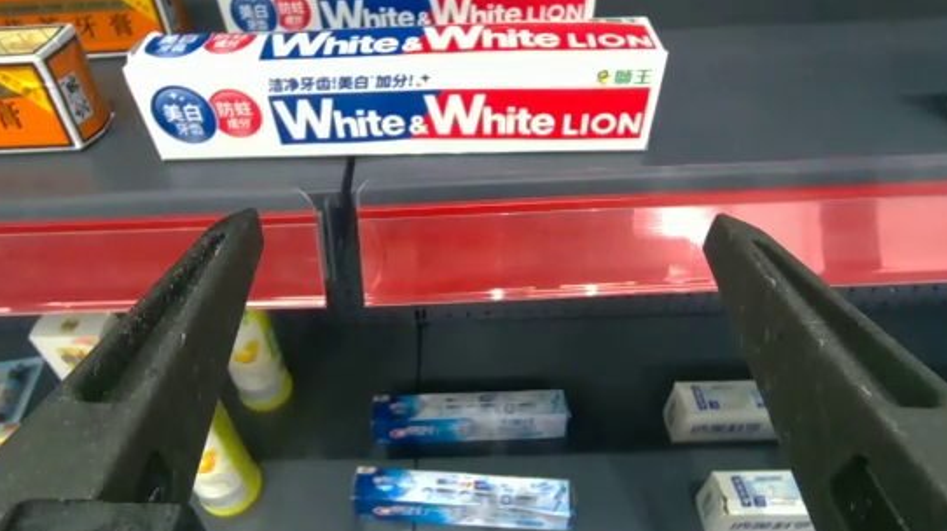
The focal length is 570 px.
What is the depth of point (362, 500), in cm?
53.0
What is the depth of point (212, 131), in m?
0.24
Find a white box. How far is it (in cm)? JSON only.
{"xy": [395, 100], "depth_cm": 22.6}
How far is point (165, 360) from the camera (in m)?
0.09
